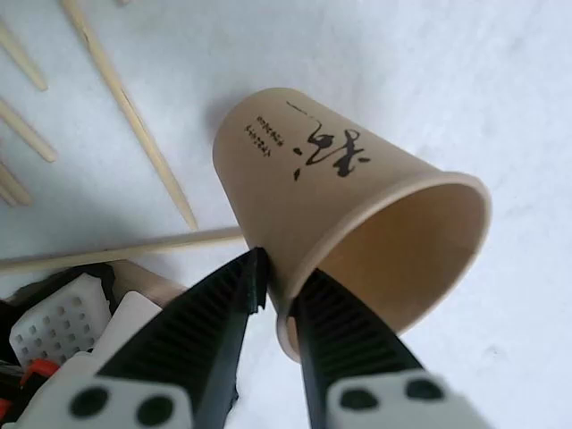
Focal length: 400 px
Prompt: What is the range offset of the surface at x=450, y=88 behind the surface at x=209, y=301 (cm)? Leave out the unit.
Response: 7.2

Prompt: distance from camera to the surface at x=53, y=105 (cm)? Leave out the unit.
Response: 17.9

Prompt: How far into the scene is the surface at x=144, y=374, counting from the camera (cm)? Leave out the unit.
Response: 8.4

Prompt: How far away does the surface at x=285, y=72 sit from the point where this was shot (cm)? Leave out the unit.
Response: 17.4

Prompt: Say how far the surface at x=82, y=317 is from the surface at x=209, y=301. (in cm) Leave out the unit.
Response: 12.8

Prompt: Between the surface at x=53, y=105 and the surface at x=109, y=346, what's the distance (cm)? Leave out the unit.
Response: 11.0

